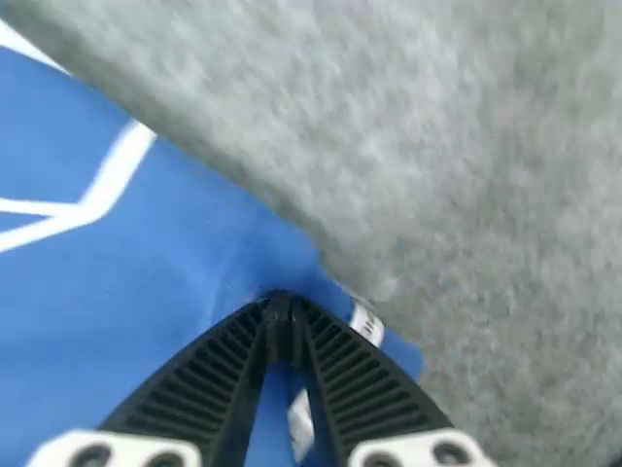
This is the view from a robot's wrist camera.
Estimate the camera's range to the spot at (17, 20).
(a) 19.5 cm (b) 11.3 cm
b
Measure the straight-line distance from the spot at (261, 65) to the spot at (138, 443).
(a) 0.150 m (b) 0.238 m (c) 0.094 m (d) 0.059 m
c
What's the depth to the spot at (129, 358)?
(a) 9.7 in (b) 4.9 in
b
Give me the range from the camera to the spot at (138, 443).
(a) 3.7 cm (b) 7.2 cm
b
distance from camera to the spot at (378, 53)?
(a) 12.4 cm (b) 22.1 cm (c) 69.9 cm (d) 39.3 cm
a
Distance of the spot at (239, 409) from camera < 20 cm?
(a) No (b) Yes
b
